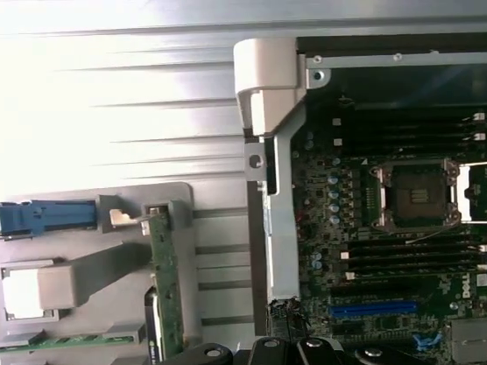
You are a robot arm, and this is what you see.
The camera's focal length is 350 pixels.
[INFO] the CPU socket grip opening: 81 millimetres
[INFO] range to the CPU socket: 362 millimetres
